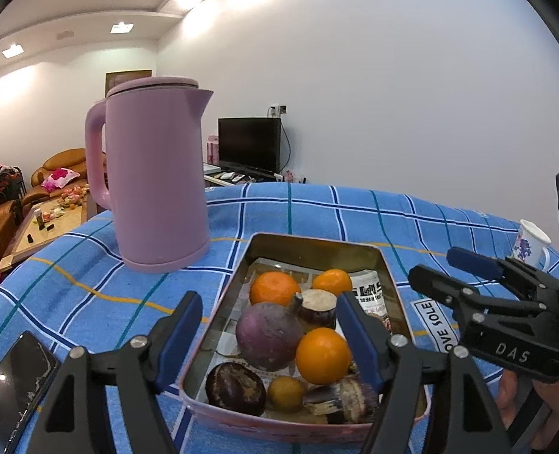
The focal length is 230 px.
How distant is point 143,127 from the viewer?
0.191 metres

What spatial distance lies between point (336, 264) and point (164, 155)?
232 mm

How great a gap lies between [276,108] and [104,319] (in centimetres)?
186.6

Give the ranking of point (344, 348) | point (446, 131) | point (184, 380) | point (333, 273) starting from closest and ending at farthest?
point (184, 380) < point (344, 348) < point (333, 273) < point (446, 131)

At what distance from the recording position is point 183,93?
201 mm

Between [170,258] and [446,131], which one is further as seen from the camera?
[446,131]

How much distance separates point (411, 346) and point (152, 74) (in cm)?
470.9

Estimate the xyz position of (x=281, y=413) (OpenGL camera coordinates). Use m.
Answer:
(0.003, -0.120, -0.114)

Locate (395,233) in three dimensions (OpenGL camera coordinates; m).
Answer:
(0.191, -0.009, -0.347)

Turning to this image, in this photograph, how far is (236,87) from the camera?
1934mm

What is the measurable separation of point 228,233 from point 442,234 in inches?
15.11

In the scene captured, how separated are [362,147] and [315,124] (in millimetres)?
393

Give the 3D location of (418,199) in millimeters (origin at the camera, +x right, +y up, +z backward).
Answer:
(275, 56, -398)

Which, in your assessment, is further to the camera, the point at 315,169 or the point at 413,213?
the point at 315,169

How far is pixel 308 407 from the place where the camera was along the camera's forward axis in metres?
0.106

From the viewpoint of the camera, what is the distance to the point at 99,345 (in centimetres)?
13.9

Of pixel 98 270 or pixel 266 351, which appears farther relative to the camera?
pixel 98 270

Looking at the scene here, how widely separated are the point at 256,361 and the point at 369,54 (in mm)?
1651

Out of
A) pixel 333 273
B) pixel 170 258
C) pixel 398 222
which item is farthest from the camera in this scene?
pixel 398 222

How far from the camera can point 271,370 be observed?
0.483 feet

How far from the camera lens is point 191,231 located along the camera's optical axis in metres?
0.271

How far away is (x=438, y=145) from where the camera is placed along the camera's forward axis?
1.036 m

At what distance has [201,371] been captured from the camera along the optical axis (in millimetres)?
127
